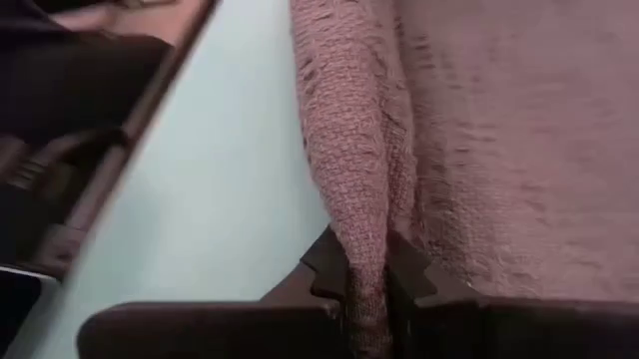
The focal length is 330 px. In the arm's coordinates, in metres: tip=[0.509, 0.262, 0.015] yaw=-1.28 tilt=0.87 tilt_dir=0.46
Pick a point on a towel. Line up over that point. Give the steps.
Towel: at (367, 274)
Going straight down, the gripper lands at: (350, 235)
Error right in the image ≈ 0.006 m
Error up in the image ≈ -0.018 m
Image right, in the arm's axes = (cos(yaw), sin(yaw)) = (cos(-1.28), sin(-1.28)) = (0.287, -0.958)
Image up, in the arm's axes = (-sin(yaw), cos(yaw)) = (0.958, 0.287)
Move = error right × image right + error up × image up = 0.006 × (0.287, -0.958) + (-0.018) × (0.958, 0.287) = (-0.016, -0.011) m
Target = tip + move = (0.509, 0.262) + (-0.016, -0.011) = (0.493, 0.251) m
Length of the move = √((-0.016)² + (-0.011)²) = 0.019 m
Lined up already (within 0.02 m)? 0.019 < 0.02, so yes
